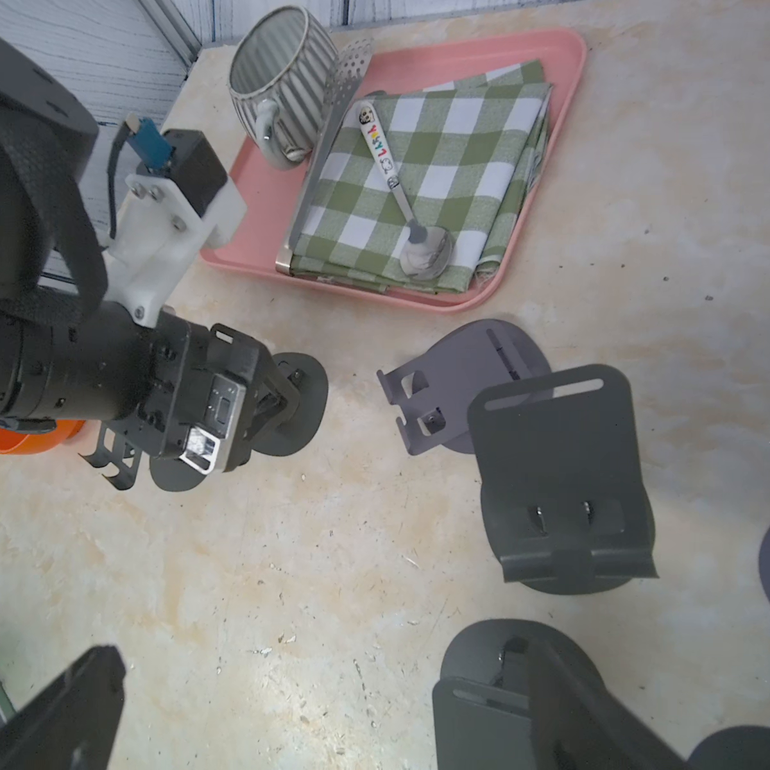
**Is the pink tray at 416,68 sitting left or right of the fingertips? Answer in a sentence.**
The pink tray at 416,68 is positioned to the gripper's right.

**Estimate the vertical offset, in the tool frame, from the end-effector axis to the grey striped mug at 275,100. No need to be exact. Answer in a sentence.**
The up/down offset of the grey striped mug at 275,100 from the tool axis, in the end effector's frame, is 14 cm up.

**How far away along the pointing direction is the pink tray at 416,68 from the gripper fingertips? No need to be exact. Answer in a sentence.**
Along where the gripper points, the separation between its tips and the pink tray at 416,68 is 40 cm.

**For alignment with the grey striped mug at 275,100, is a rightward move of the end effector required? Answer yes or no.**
No

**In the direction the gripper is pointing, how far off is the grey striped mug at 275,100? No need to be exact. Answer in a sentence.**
For the fingertips to be even with the grey striped mug at 275,100, the arm must advance 36 cm.

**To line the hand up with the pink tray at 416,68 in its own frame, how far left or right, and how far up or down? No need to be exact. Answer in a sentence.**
In the tool frame, pointing the fingers straight at the pink tray at 416,68 calls for a shift of 8 cm right and 17 cm up.

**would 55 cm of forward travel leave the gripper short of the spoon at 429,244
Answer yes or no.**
No

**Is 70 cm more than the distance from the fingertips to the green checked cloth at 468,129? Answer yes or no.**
Yes

